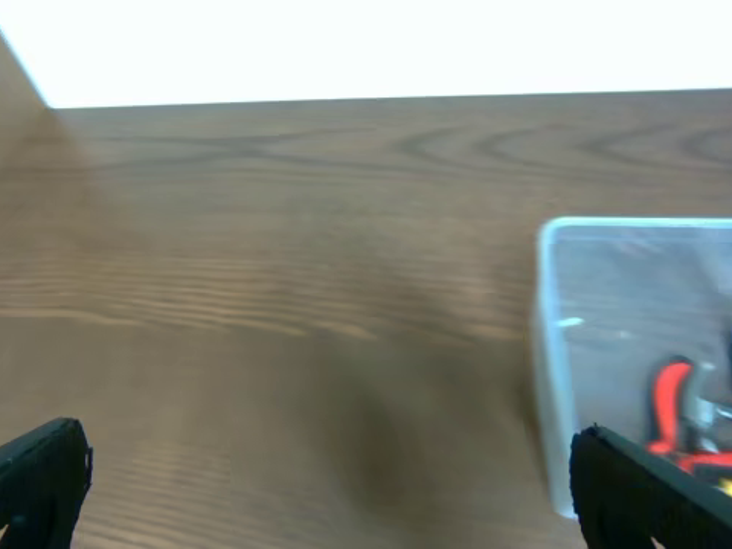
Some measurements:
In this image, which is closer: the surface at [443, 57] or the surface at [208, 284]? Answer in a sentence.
Depth-wise, of the surface at [443, 57] and the surface at [208, 284], the nearer is the surface at [208, 284].
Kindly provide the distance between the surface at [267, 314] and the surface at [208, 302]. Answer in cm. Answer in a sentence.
Measured in 3D, the distance from the surface at [267, 314] to the surface at [208, 302] is 6.1 centimeters.
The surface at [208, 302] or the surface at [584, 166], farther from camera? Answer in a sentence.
Of the two, the surface at [208, 302] and the surface at [584, 166], the farther is the surface at [584, 166].
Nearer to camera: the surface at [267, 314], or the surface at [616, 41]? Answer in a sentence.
Comparing how far the surface at [267, 314] and the surface at [616, 41] are from the camera, the nearer is the surface at [267, 314].
